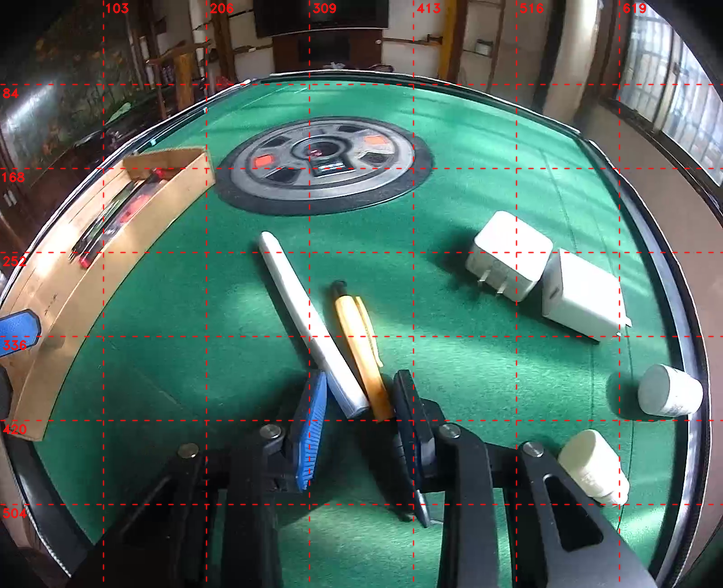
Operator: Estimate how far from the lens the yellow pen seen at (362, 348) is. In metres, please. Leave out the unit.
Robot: 0.130
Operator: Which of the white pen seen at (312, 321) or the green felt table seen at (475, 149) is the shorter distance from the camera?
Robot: white pen
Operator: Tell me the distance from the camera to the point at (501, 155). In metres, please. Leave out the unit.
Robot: 0.273
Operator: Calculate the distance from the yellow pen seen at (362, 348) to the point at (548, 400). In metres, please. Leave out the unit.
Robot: 0.107
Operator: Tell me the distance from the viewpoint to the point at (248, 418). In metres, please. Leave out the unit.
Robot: 0.118
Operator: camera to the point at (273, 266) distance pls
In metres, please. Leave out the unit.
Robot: 0.159
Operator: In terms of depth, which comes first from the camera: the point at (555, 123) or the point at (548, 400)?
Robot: point at (548, 400)
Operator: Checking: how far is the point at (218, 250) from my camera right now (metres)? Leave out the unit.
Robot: 0.180
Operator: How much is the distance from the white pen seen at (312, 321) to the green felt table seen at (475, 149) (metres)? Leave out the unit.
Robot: 0.286
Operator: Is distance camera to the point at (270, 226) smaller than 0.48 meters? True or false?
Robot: True.
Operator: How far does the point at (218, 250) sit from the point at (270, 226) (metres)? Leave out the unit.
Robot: 0.043
